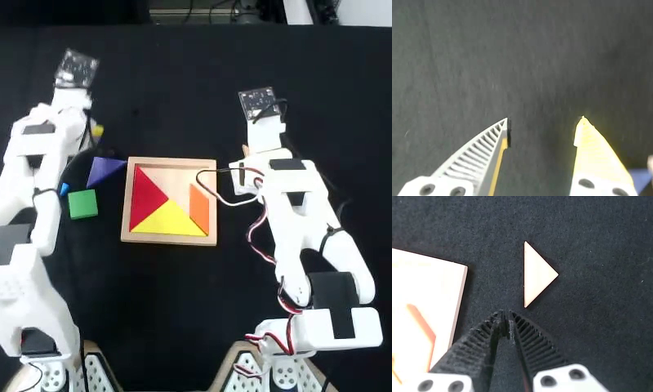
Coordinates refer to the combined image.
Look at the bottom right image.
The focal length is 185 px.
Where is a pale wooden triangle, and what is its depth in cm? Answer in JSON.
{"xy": [536, 274], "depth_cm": 14.1}
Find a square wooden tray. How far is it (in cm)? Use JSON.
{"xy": [459, 277], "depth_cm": 14.3}
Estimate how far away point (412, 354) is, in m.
0.142
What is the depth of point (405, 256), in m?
0.142
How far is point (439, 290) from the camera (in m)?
0.143
